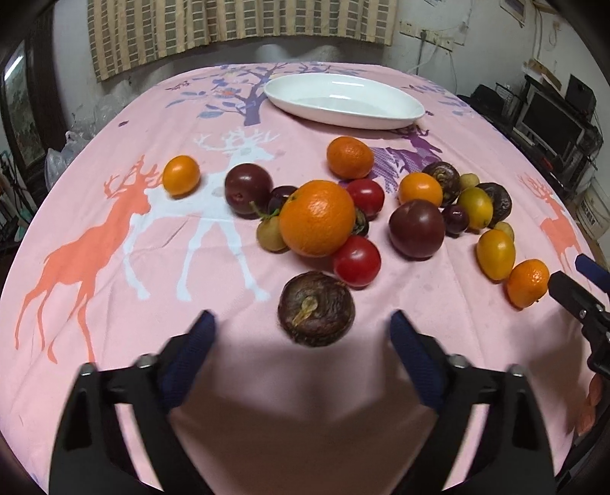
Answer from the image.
true width of the small orange fruit at [318, 213]	44 mm.
grip width for the dark brown fruit at [316, 310]	40 mm.
depth at the white plate at [342, 100]	337 mm.
the dark brown fruit at [316, 310] to the small orange fruit at [318, 213] straight line	49 mm.
